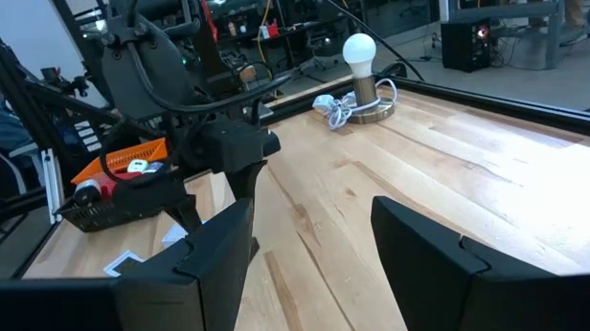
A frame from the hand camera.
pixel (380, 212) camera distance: 4 inches
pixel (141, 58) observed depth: 9 inches
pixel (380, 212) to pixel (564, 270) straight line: 9 inches
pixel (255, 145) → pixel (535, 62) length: 139 inches
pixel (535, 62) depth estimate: 113 inches
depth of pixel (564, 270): 9 inches
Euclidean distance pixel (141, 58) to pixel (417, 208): 12 inches
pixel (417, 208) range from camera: 13 inches
